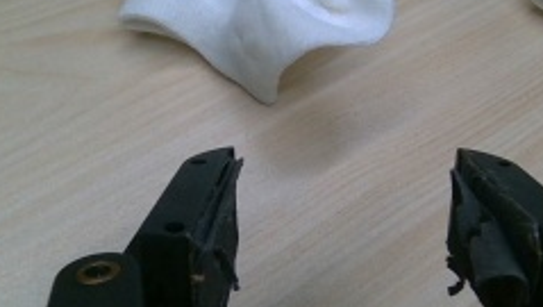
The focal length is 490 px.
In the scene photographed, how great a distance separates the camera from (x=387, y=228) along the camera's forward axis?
14.9 centimetres

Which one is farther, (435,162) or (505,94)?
(505,94)

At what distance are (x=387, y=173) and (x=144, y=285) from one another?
10.5cm

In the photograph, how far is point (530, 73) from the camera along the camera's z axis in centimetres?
19.4

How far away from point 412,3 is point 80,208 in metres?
0.15

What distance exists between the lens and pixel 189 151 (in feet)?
0.51

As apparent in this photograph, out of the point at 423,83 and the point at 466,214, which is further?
the point at 423,83

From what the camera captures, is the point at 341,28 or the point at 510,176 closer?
the point at 510,176

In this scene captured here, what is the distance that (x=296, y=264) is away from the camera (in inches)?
5.50

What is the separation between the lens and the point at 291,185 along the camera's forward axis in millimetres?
154

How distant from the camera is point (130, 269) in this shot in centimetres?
6.9

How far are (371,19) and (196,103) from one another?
0.207 ft

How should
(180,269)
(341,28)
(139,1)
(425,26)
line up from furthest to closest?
1. (425,26)
2. (139,1)
3. (341,28)
4. (180,269)

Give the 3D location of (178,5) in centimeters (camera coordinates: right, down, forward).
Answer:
(-3.0, -4.9, 16.7)

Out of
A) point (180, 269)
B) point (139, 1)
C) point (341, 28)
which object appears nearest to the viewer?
point (180, 269)

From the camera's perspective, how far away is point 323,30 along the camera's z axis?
0.14 meters

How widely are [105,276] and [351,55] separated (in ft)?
0.46

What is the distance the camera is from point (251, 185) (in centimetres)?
15.2

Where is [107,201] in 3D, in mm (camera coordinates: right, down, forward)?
(-47, 14, 145)

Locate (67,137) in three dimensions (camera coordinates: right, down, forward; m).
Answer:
(-0.062, -0.005, 0.155)

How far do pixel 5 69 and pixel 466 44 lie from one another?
171 mm

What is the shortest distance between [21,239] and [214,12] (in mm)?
91

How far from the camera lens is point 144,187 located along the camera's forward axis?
148mm
